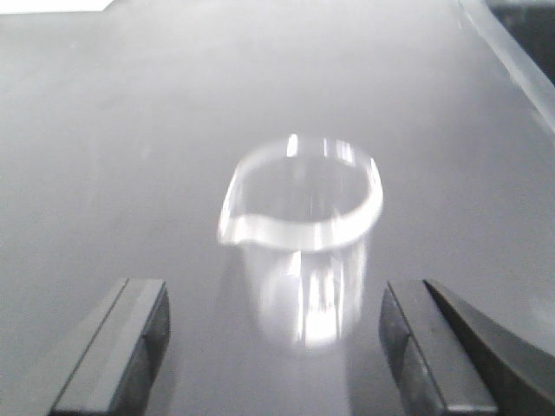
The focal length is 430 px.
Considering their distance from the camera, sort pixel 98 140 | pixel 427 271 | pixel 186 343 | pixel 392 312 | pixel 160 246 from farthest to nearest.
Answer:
pixel 98 140, pixel 160 246, pixel 427 271, pixel 186 343, pixel 392 312

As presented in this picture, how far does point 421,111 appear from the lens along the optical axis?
268mm

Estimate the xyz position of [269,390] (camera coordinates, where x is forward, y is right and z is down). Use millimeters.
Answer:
(124, -2, 56)

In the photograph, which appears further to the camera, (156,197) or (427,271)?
(156,197)

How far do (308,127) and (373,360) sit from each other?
0.503ft

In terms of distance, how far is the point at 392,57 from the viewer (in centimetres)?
33.7

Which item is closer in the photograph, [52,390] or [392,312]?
[52,390]

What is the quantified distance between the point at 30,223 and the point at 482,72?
0.970ft

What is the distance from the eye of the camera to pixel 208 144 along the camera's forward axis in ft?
0.807

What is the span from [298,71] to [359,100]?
0.065 metres

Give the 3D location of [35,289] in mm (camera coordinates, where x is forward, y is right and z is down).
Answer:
(170, -94, 38)

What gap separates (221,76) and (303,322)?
0.230 metres

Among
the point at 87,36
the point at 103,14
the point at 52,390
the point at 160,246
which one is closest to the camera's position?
the point at 52,390

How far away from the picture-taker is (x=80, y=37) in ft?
1.345

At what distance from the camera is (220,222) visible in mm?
186

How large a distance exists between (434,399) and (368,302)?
0.227 ft

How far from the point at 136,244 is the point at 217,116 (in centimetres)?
11.4

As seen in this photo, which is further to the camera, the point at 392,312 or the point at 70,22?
the point at 70,22

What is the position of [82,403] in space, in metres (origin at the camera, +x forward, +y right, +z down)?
(0.071, -0.032, 0.034)

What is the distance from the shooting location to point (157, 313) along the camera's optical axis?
10.2 centimetres

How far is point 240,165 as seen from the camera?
0.224 m

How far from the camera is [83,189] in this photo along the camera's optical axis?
222mm

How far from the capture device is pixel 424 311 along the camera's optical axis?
0.325 ft
